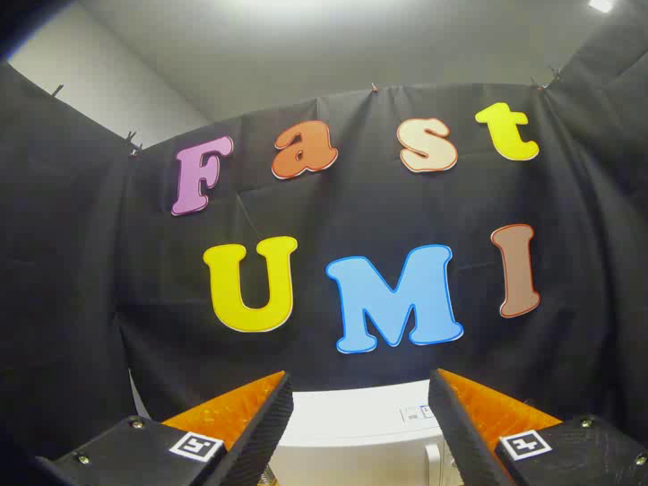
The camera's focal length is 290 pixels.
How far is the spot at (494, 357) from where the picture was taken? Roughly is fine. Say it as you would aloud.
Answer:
six hundred forty-eight millimetres
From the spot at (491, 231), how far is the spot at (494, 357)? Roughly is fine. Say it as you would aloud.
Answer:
four hundred eight millimetres
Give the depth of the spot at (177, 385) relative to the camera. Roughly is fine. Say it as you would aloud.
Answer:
eight hundred fourteen millimetres
